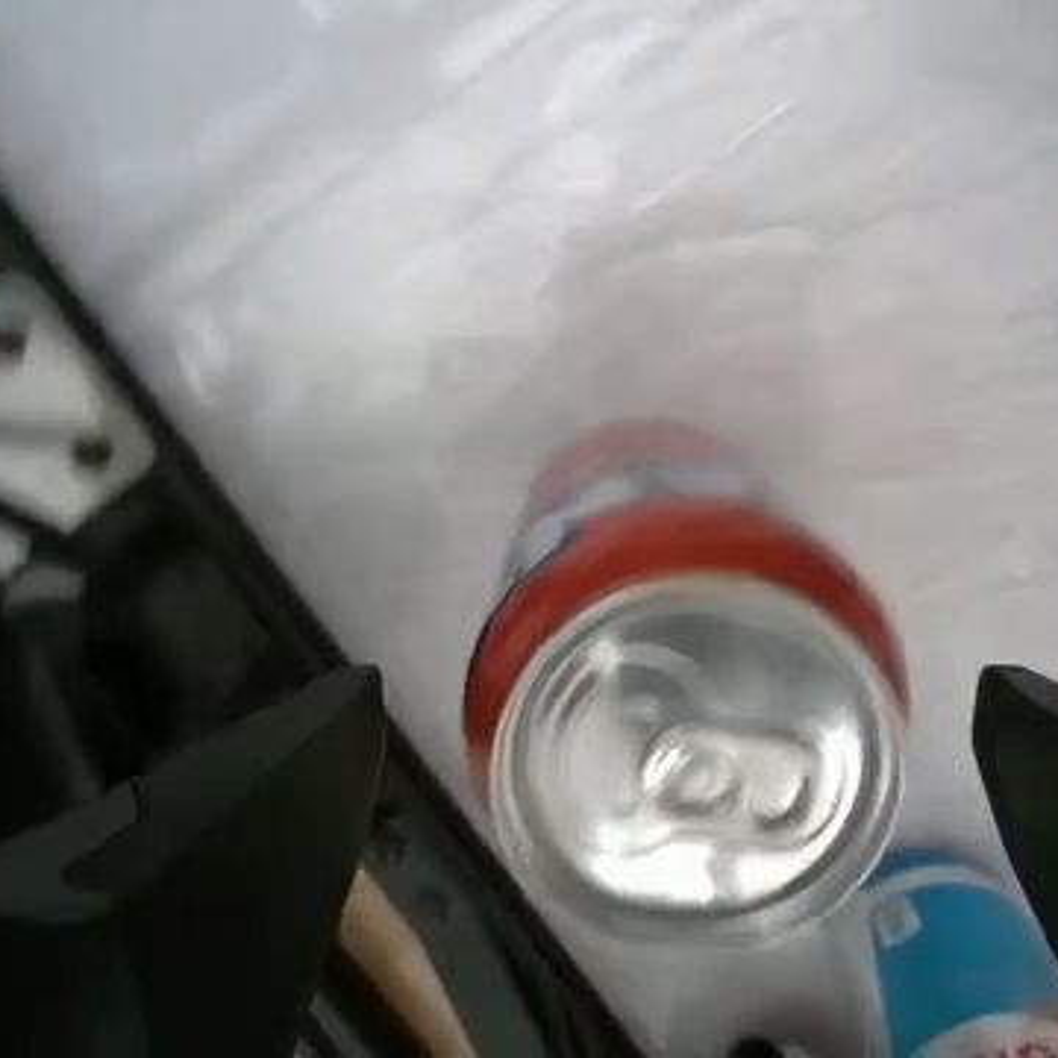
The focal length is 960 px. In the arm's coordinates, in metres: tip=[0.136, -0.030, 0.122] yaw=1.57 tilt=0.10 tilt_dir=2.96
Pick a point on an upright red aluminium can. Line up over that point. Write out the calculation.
Upright red aluminium can: pixel (683, 721)
Where the gripper would land: (664, 673)
Gap right in the picture ~ 0.003 m
Gap up in the picture ~ -0.007 m
Picture right, in the arm's axes = (cos(yaw), sin(yaw)) = (cos(1.57), sin(1.57)) = (0.001, 1.000)
Picture up, in the arm's axes = (-sin(yaw), cos(yaw)) = (-1.000, 0.001)
Move = gap right * picture right + gap up * picture up = 0.003 * (0.001, 1.000) + (-0.007) * (-1.000, 0.001) = (0.007, 0.003) m
Goal = tip + move = (0.136, -0.030) + (0.007, 0.003) = (0.143, -0.027) m
Distance to move = sqrt(0.007**2 + 0.003**2) = 0.008 m
Lined up to begin with (within 0.02 m)? 0.008 < 0.02, so yes
